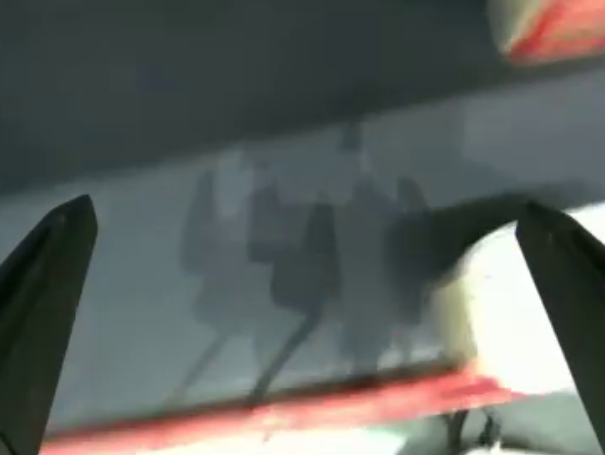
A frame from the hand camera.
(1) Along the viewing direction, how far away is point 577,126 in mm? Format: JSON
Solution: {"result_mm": 303}
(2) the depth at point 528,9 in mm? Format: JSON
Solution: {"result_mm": 279}
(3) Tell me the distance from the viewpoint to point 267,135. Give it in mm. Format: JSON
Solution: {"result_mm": 319}
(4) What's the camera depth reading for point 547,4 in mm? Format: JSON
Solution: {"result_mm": 265}
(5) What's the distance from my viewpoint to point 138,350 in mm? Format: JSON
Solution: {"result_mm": 297}
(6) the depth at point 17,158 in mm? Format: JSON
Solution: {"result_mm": 327}
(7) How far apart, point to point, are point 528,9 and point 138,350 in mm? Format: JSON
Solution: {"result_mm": 266}
